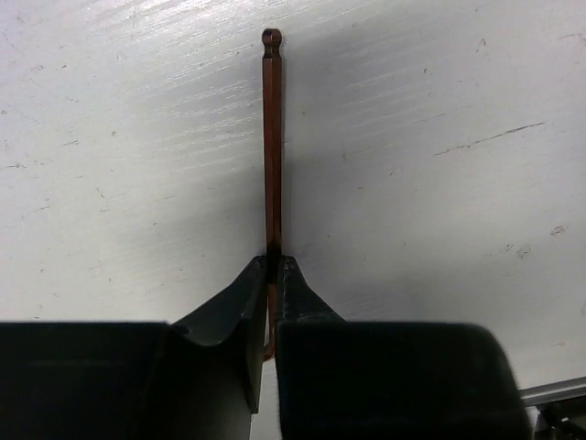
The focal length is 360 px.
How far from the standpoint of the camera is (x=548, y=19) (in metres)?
0.103

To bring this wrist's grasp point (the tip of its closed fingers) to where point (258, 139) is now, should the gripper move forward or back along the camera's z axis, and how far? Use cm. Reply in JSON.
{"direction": "back", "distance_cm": 3.1}

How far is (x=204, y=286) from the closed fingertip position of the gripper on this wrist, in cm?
3.0

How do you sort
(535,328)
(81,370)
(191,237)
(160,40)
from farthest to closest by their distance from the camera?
(535,328) → (191,237) → (160,40) → (81,370)

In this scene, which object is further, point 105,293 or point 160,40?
point 105,293

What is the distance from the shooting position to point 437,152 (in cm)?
12.3

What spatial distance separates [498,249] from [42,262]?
18.4 centimetres

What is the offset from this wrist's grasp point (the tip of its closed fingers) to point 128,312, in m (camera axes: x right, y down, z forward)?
(-0.064, 0.022, 0.007)

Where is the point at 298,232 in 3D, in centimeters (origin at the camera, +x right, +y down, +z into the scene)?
(0.5, 0.3, 13.8)

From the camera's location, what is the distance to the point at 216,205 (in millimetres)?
131

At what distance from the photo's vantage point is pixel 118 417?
30 mm

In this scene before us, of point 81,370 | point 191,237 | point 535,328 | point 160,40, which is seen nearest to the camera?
point 81,370

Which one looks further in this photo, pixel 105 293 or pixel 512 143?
pixel 105 293

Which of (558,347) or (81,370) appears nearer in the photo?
(81,370)

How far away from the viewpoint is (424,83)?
112 mm

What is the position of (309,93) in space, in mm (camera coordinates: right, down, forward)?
(7, -40, 112)

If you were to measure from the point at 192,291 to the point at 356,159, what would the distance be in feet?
0.281

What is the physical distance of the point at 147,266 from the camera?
0.472 feet

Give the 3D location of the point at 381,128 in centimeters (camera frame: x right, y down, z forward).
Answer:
(3.1, -3.1, 11.8)

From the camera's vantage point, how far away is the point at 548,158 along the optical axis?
0.411 feet

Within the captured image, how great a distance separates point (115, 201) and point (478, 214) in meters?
0.135

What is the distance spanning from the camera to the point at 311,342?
0.033 metres

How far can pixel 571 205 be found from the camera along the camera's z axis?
0.446 feet

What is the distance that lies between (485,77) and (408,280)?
0.267 ft

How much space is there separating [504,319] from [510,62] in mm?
115

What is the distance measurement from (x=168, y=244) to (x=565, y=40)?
0.147 m

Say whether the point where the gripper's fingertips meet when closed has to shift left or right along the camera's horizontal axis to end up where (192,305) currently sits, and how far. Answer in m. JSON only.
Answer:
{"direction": "left", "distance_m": 0.035}
